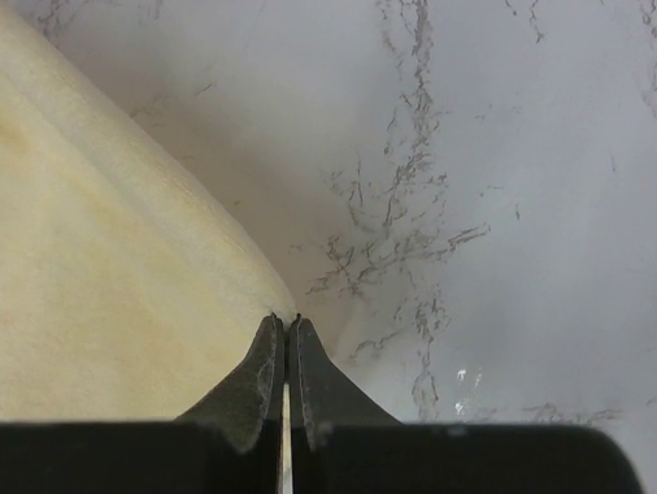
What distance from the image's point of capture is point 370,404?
87 mm

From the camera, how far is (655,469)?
0.209m

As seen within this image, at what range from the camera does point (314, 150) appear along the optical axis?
24.5cm

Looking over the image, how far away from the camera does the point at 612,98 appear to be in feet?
0.728

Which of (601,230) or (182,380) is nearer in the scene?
(601,230)

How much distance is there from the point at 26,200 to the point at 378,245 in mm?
191

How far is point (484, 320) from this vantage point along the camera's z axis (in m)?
0.225

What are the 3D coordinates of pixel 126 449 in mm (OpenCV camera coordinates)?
(-13, 13, 32)

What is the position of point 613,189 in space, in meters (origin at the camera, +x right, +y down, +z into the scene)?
(0.119, -0.024, 0.219)

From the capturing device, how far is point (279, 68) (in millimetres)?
251

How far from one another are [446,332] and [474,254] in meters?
0.037

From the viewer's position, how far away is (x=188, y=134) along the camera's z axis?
0.258 metres

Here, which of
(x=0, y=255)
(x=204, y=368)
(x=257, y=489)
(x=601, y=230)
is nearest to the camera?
(x=257, y=489)

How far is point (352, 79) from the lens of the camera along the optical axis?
0.244 m

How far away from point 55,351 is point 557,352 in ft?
0.805

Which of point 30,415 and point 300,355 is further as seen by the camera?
point 30,415

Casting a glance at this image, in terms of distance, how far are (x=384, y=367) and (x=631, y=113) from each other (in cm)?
15.0

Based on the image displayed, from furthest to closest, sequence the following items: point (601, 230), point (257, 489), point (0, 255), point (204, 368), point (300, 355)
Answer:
point (0, 255) > point (204, 368) > point (601, 230) > point (300, 355) > point (257, 489)

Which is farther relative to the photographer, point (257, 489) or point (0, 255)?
point (0, 255)

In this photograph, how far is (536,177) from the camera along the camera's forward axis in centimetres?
22.5

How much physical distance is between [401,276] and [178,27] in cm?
17.3

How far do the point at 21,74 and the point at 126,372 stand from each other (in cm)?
14.6

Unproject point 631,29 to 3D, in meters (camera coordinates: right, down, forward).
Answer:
(0.127, -0.091, 0.222)
